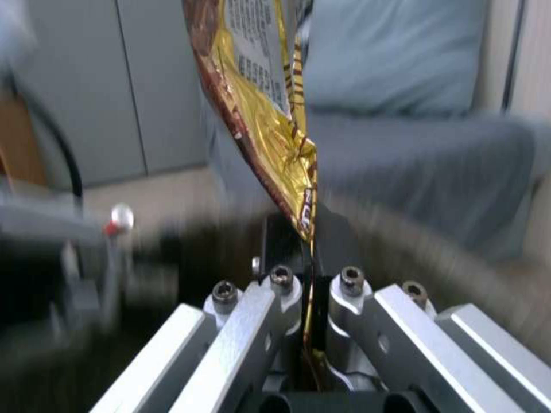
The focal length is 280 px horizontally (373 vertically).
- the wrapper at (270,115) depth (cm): 13
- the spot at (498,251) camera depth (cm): 66
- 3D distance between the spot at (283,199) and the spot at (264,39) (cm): 5
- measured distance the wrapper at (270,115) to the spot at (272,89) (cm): 1
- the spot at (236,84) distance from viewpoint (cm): 12
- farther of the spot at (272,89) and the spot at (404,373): spot at (272,89)
